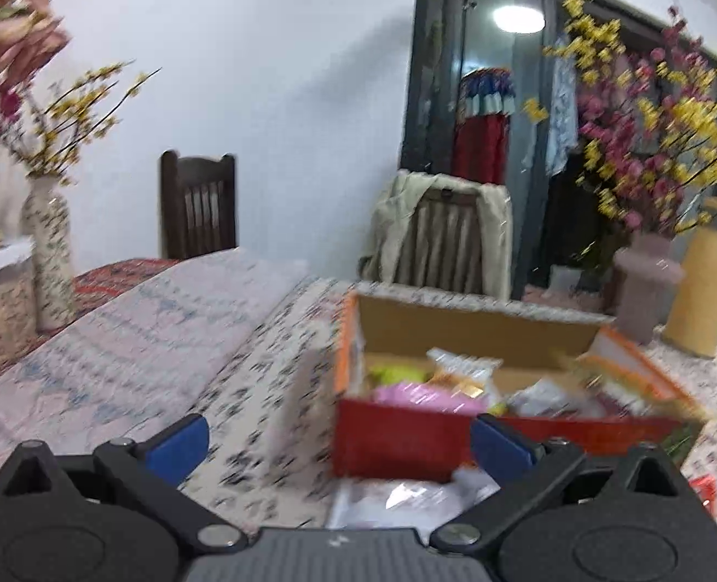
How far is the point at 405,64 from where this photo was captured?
6.069ft

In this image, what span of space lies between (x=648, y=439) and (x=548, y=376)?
211 millimetres

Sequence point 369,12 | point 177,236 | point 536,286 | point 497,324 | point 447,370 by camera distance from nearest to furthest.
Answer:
point 447,370 < point 497,324 < point 177,236 < point 369,12 < point 536,286

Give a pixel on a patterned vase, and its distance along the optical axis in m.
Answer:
(48, 259), 0.378 m

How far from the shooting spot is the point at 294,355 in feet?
1.438

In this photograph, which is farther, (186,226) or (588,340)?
(186,226)

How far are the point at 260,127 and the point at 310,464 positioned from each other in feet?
4.886

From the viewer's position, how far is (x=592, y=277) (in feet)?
11.003

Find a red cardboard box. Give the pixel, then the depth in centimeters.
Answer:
[402,439], 24.3 centimeters

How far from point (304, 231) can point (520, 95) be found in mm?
1458

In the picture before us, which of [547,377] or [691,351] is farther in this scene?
[691,351]

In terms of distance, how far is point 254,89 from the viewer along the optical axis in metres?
1.365

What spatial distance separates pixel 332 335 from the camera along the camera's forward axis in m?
0.507

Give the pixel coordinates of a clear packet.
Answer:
(402, 497)

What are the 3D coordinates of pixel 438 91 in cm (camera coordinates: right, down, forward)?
(42.1, -103.8, 192.2)

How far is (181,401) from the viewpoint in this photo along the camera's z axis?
0.296 meters

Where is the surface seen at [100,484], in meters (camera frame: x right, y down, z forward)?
(-0.059, 0.044, 0.073)

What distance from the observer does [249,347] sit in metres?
0.441

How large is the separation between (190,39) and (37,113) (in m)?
0.652

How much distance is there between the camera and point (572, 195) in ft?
9.907
